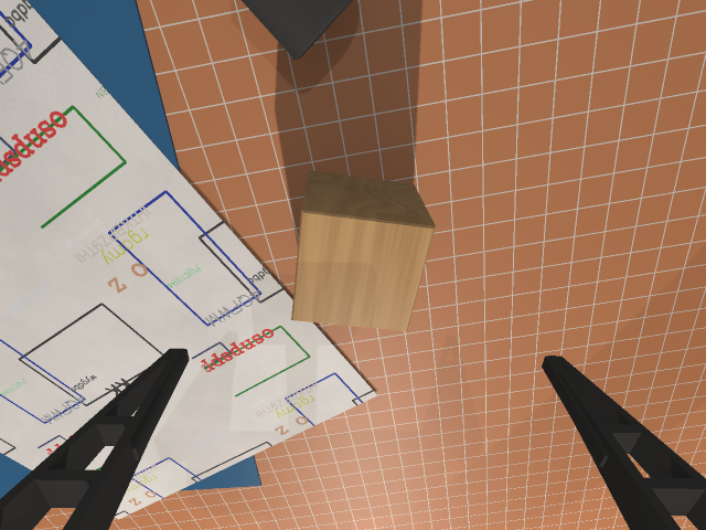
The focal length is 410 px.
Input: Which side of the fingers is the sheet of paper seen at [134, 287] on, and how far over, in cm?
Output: left: 10.6 cm
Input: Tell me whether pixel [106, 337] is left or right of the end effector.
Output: left
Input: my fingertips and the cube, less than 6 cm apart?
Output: yes
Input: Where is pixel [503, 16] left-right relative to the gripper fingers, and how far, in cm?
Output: right: 4.9 cm
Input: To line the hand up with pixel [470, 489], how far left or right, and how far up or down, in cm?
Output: right: 7.8 cm, down: 19.3 cm
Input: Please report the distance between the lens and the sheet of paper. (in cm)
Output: 18.9 cm
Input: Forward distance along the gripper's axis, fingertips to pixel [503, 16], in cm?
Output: 7.8 cm
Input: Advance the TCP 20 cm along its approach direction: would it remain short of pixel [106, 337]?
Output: no
